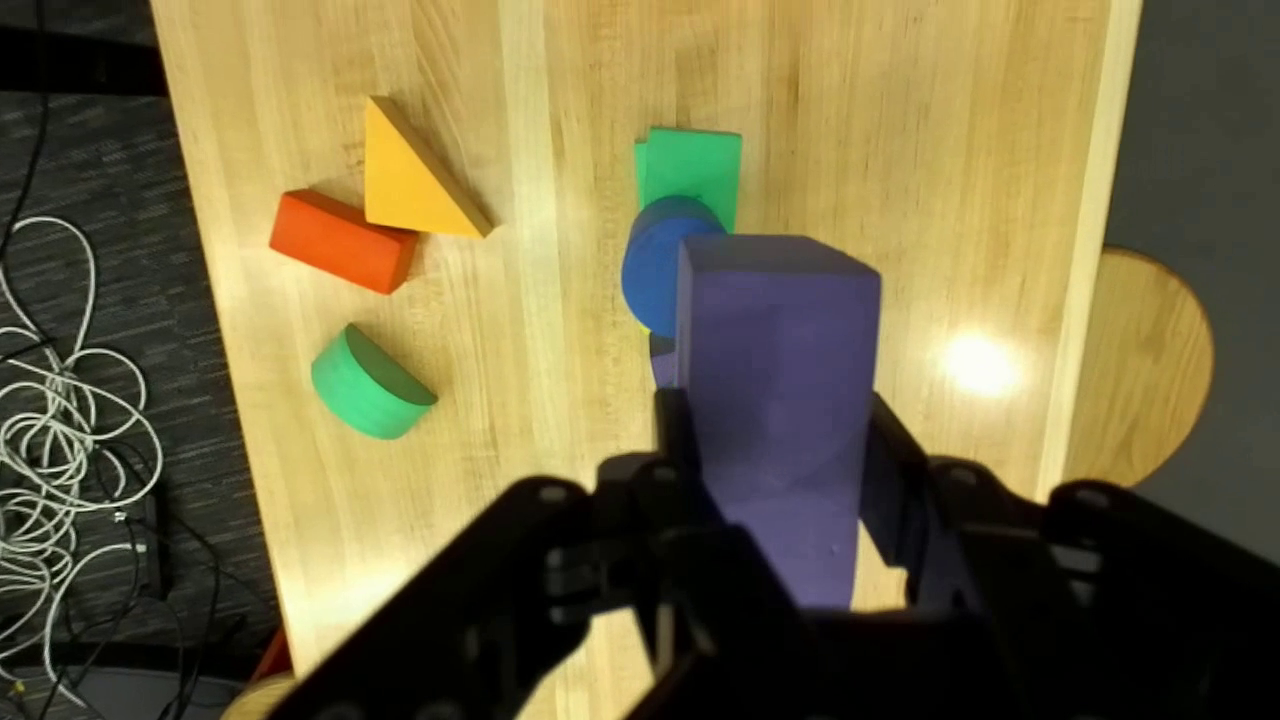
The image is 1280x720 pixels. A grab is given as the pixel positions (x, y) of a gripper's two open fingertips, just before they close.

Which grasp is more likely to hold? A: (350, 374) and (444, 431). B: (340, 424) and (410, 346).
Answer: B

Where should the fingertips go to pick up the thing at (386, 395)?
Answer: [[331, 423], [417, 345]]

